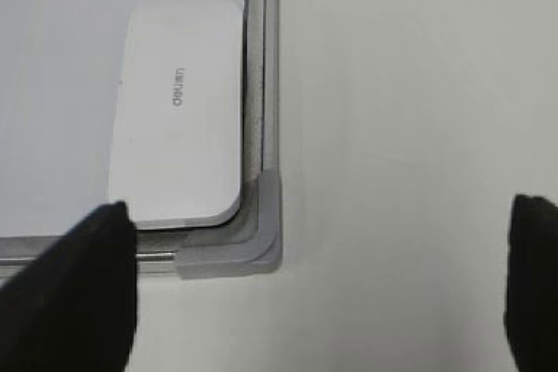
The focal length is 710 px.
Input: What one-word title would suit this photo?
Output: Whiteboard
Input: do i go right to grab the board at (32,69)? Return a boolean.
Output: false
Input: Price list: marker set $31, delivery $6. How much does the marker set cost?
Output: The marker set costs $31.
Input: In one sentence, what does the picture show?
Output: It shows a white rounded item on the corner of a grey-framed board, seen between two black gripper fingers.
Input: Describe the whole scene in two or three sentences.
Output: The corner of a flat board with a metallic frame and a grey corner cap rests against a plain pale surface. A white, rounded item with small grey lettering sits on the board near its corner. Two black gripper fingers reach in from the lower left and lower right edges.
